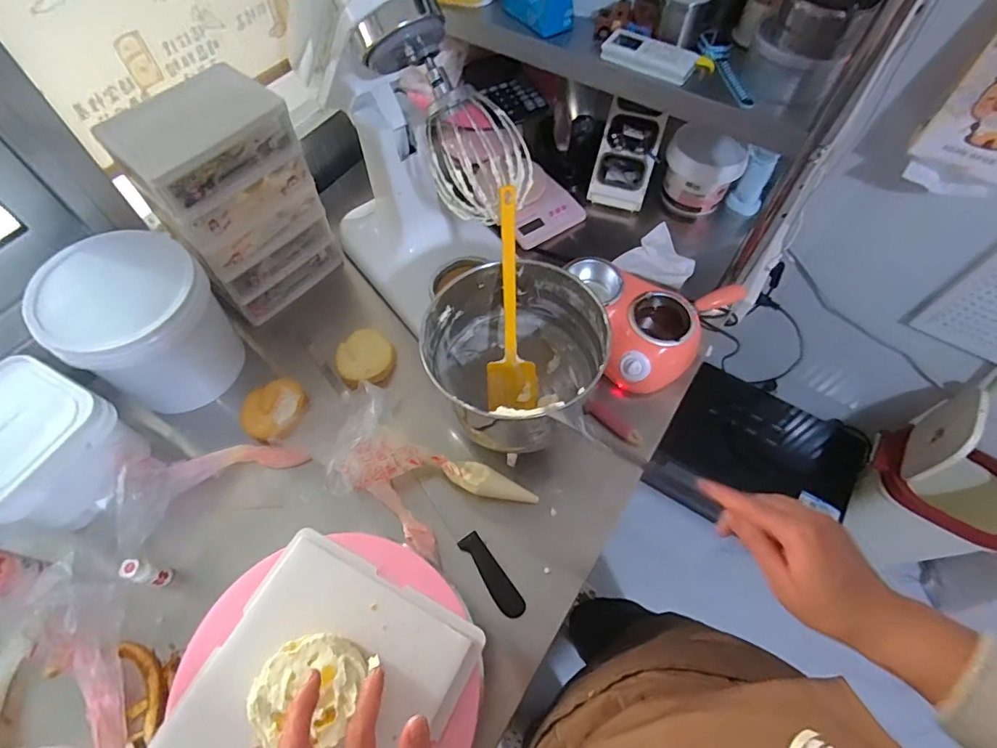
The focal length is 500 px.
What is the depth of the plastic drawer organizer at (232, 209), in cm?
76.0
